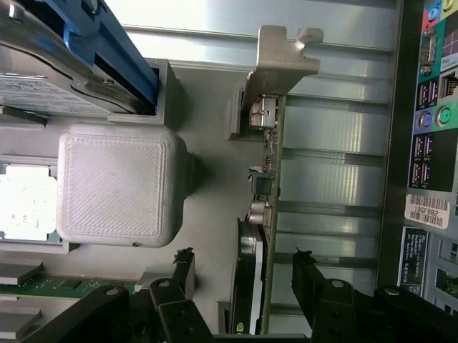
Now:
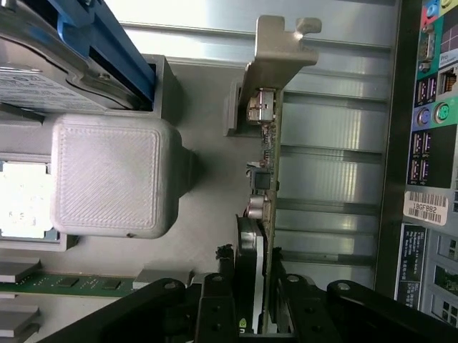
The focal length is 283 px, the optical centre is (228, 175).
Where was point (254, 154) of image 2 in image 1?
[256, 158]
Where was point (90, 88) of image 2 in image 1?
[94, 93]
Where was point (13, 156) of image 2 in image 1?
[15, 158]
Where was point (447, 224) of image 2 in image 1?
[449, 228]
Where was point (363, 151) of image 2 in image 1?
[365, 154]
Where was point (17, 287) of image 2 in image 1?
[19, 289]
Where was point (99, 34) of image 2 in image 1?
[103, 41]
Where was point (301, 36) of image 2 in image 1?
[303, 45]
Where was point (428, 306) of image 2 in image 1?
hidden
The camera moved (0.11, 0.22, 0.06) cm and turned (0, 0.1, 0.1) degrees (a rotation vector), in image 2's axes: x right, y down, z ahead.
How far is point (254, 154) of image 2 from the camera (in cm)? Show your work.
Same point in image 1: (256, 158)
Lens distortion: small
Without the rotation = (256, 158) rotated by (0, -0.1, -0.1) degrees = (255, 158)
Disparity in y = 158 − 154 = 4 px, too small to triangulate
Depth by eye ≈ 20.4 cm
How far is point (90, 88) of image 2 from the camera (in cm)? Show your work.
Same point in image 1: (94, 93)
Lens distortion: small
Without the rotation = (94, 93) rotated by (0, -0.1, -0.1) degrees = (93, 93)
Disparity in y = 93 − 88 = 5 px, too small to triangulate
Depth by eye ≈ 11.9 cm
